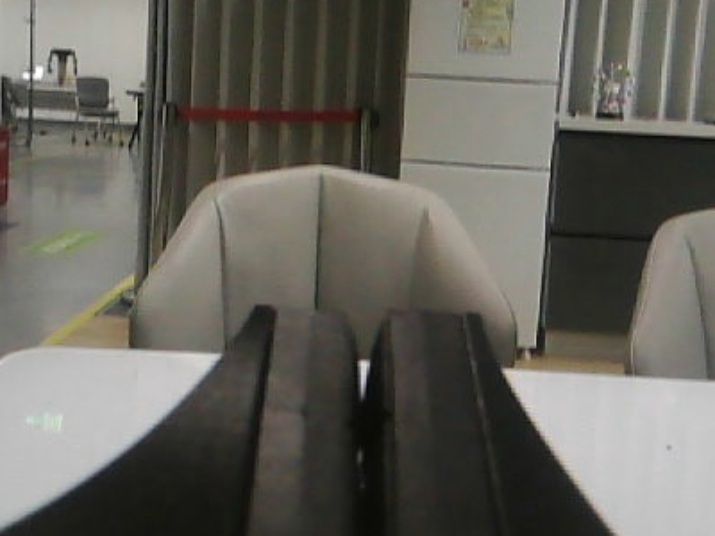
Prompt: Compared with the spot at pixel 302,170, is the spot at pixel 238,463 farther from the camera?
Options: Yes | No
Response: No

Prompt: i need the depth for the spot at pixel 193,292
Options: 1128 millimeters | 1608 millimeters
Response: 1128 millimeters

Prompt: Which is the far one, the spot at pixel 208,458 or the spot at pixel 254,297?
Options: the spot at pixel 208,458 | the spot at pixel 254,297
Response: the spot at pixel 254,297

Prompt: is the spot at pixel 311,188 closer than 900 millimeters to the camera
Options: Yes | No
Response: No

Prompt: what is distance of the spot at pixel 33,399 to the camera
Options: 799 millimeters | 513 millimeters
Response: 799 millimeters

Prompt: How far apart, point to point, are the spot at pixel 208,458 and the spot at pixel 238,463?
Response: 3 millimeters

